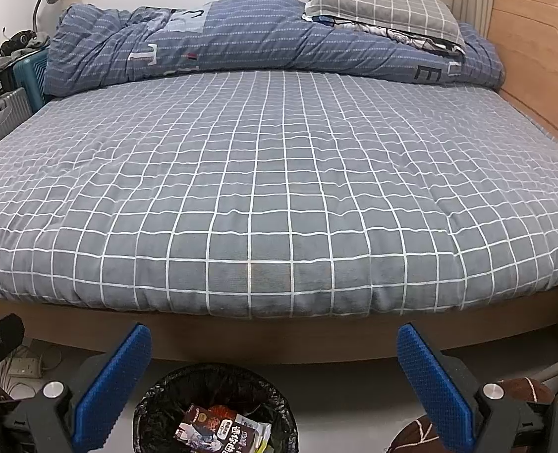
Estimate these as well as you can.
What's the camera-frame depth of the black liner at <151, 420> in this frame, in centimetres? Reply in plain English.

It's roughly 43.7 cm from the lens.

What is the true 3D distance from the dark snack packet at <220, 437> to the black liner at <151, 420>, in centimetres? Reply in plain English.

It's about 14.0 cm.

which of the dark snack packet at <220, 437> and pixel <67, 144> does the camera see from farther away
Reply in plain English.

Farther: pixel <67, 144>

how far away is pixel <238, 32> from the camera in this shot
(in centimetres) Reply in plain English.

Around 92.7 cm.

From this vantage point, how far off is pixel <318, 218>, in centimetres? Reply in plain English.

The depth is 39.3 cm.

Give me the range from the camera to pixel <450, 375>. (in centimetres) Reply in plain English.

7.2 cm, roughly.

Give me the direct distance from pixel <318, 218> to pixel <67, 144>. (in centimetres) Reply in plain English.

64.3 cm or so.

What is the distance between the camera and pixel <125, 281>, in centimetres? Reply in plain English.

Pixel <125, 281> sits about 34.3 cm away.

